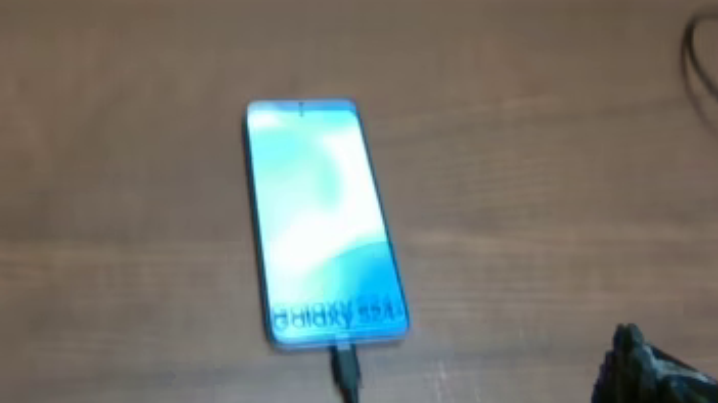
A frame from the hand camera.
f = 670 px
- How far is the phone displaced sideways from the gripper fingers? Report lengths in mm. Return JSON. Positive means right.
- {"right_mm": 19}
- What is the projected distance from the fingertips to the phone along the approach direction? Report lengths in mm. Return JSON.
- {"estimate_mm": 219}
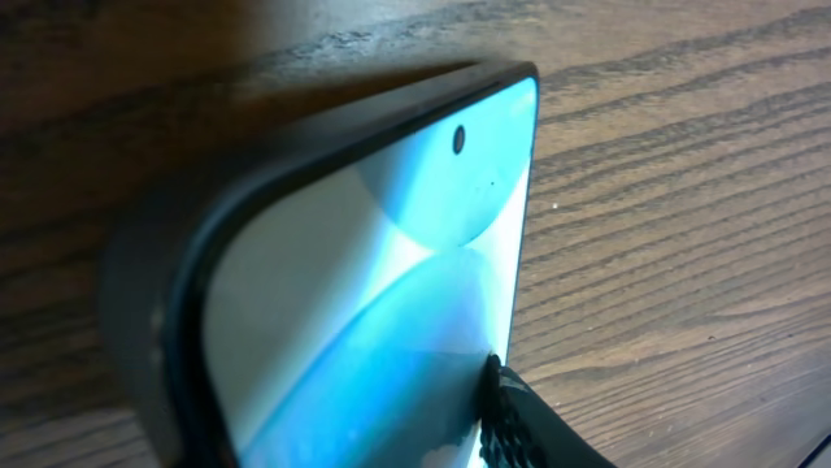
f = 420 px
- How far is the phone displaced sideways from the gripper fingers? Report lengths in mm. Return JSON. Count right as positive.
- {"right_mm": -12}
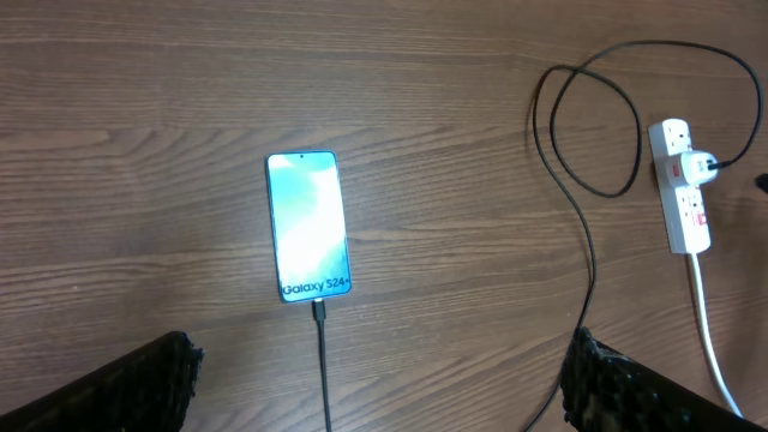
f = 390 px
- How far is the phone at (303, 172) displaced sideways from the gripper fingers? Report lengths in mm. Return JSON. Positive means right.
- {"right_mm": -88}
